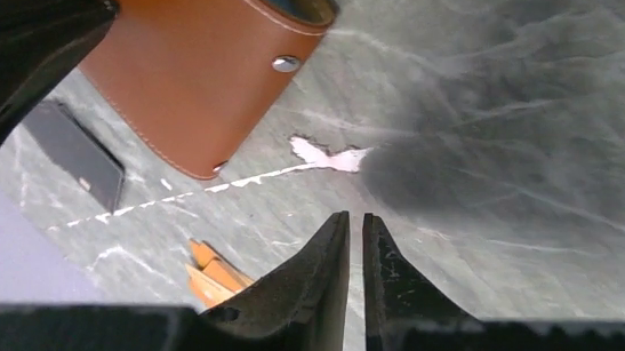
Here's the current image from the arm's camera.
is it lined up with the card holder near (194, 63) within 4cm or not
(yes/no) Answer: No.
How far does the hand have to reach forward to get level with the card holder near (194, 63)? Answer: Roughly 0.027m.
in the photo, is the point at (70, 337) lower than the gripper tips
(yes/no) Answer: Yes.
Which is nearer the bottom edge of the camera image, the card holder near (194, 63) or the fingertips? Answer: The fingertips.
